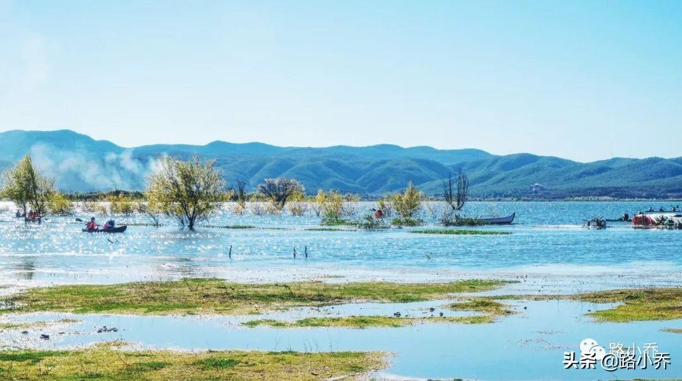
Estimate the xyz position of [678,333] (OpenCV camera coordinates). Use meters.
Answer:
(11.68, 4.96, 24.36)

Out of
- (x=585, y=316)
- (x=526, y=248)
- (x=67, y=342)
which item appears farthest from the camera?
(x=526, y=248)

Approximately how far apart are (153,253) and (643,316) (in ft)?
159

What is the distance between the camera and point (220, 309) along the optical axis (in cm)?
2994

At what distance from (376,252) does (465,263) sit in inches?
501

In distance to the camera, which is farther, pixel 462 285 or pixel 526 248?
pixel 526 248

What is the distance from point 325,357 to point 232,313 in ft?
30.0

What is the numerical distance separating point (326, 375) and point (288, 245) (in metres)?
57.9

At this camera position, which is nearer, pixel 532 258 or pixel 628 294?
pixel 628 294

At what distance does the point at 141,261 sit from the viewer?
189ft

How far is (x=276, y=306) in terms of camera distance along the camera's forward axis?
30.8 m

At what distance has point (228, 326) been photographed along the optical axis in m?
26.5

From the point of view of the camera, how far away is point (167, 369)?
19.3 metres

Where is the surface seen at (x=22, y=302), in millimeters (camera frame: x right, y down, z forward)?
(-14225, 4991, 31422)

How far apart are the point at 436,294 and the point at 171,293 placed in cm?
1313

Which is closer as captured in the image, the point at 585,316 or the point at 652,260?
the point at 585,316

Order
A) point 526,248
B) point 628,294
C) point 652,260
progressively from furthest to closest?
point 526,248 → point 652,260 → point 628,294

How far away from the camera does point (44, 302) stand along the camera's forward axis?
103 ft

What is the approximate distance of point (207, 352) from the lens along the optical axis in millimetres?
21625

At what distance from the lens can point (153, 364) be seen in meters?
19.8

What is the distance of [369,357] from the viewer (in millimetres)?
20984

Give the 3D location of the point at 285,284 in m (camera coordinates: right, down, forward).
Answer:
(-3.10, 5.25, 39.53)

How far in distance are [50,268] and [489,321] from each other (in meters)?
35.7
